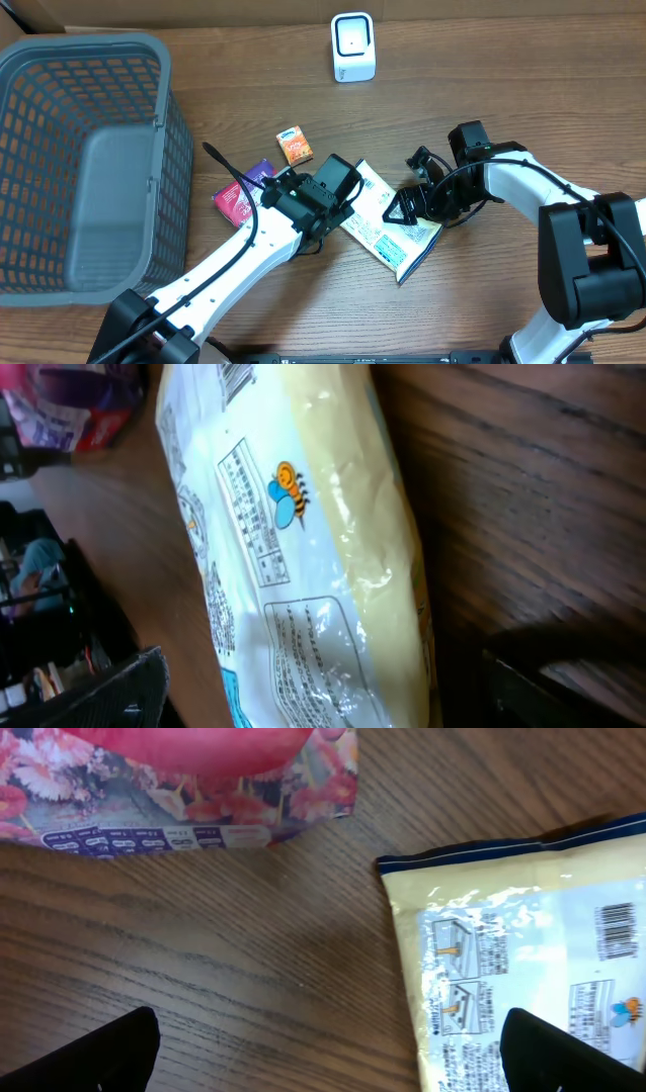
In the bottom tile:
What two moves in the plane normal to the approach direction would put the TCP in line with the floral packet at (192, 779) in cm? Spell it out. Four centimetres to the left; six centimetres up.
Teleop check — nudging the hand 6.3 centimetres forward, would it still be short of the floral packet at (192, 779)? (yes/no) No.
